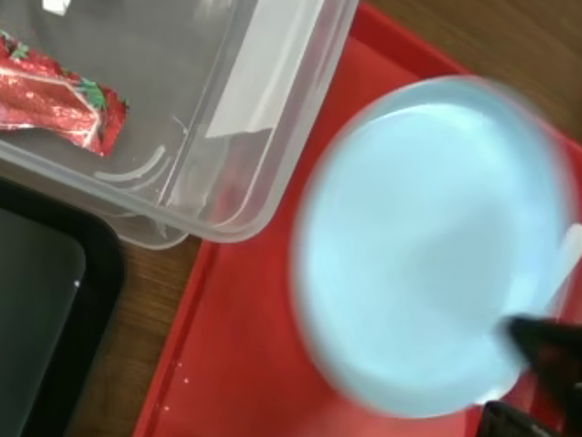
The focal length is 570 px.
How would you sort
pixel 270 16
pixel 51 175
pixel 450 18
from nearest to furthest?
pixel 51 175, pixel 270 16, pixel 450 18

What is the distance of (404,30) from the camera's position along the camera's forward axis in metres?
0.35

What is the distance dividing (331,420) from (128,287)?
0.485ft

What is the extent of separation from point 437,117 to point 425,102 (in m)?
0.01

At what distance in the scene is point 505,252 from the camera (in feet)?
1.22

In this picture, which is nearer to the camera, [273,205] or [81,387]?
[273,205]

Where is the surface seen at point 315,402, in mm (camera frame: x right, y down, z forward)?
(13, 107, 334)

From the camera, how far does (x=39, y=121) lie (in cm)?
24.2

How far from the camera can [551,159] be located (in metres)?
0.37

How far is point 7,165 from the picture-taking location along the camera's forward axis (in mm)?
237

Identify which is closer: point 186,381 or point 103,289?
point 103,289

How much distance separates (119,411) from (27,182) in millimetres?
124

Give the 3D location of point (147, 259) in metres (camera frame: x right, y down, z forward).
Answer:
(-0.074, 0.021, 0.284)

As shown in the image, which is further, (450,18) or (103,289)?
(450,18)

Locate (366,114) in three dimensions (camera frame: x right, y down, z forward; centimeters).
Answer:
(4.1, -5.9, 33.4)

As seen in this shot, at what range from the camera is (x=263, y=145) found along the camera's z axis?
0.703ft

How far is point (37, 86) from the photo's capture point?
0.788 ft

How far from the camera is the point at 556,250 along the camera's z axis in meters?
0.37

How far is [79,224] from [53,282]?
0.102 ft

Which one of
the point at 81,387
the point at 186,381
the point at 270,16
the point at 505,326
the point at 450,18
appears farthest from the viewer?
the point at 450,18

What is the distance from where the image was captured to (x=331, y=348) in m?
0.32

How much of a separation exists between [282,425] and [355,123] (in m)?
0.18

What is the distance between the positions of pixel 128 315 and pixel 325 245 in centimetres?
11.8
